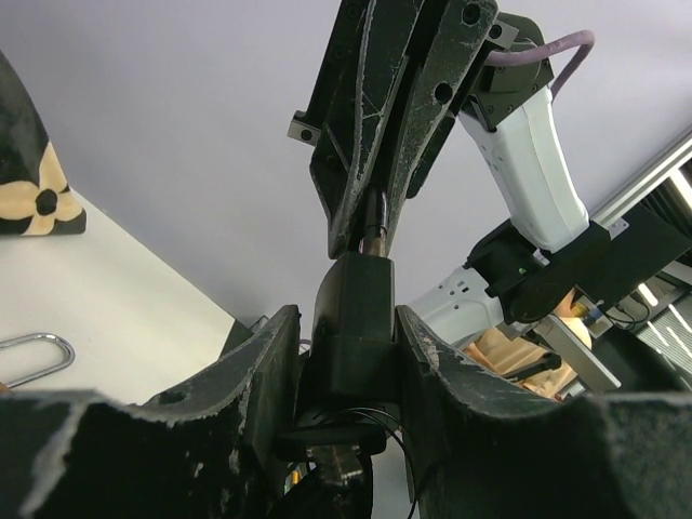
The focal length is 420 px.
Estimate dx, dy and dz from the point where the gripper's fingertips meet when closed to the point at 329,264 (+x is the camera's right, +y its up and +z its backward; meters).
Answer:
(-0.039, 0.009, -0.605)

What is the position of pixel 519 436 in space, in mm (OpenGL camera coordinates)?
(18, -19, -44)

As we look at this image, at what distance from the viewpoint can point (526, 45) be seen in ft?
0.871

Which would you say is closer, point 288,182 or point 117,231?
point 117,231

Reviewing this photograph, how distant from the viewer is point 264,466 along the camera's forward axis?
0.085m

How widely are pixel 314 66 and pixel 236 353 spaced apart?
24.76 inches

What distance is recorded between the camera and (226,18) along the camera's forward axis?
2.014 feet

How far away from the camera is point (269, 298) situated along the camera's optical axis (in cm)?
77.1

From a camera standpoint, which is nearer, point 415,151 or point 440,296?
point 415,151

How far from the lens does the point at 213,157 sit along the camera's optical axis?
0.680 meters

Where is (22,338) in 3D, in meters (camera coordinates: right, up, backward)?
(-0.302, -0.073, -0.381)

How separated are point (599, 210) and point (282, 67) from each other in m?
0.590

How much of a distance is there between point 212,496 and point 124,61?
72.8 centimetres

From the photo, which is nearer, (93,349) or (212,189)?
(93,349)

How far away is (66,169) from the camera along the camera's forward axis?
66.9 cm

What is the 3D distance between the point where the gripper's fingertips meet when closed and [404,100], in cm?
9.4

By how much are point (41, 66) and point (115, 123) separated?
4.84 inches

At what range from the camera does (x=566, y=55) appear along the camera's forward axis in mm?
642

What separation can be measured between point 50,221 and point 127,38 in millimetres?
310

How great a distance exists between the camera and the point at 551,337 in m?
0.999

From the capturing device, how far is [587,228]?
1.381 ft

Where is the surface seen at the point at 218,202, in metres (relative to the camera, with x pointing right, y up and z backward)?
(-0.223, 0.094, -0.704)

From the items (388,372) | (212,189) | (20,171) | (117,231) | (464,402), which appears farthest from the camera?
(212,189)

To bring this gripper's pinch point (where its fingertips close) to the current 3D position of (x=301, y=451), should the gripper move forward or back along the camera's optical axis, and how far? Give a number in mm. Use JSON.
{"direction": "back", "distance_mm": 54}

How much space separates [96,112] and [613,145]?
0.840 metres

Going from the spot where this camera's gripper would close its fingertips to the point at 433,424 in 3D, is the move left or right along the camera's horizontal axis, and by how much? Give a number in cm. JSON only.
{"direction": "right", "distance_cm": 1.7}

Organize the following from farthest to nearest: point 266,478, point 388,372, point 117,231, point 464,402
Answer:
point 117,231 → point 388,372 → point 266,478 → point 464,402
